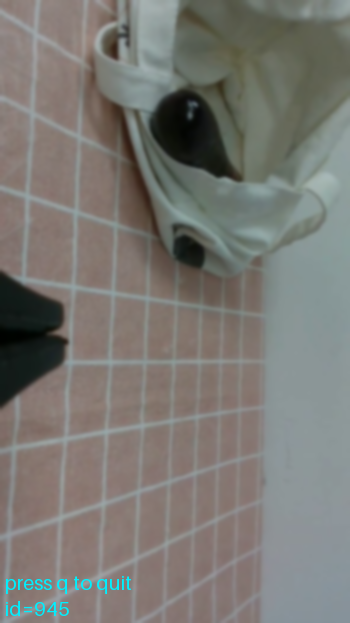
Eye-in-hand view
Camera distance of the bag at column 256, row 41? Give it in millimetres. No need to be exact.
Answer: Around 430 millimetres
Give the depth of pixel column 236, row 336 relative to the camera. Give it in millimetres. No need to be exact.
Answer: Around 542 millimetres
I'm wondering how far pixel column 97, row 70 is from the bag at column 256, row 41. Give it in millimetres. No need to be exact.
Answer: Around 153 millimetres
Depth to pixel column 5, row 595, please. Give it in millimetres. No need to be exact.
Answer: Around 94 millimetres
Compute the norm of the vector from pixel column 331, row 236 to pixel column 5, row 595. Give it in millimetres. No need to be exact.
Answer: Around 527 millimetres
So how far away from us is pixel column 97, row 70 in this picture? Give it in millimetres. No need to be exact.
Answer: Around 350 millimetres
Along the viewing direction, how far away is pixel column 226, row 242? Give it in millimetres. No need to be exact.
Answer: Around 435 millimetres
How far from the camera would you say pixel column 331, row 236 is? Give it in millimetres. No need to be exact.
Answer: Around 568 millimetres
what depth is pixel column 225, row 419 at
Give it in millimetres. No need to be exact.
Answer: Around 528 millimetres
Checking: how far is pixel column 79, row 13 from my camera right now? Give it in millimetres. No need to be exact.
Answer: Around 351 millimetres
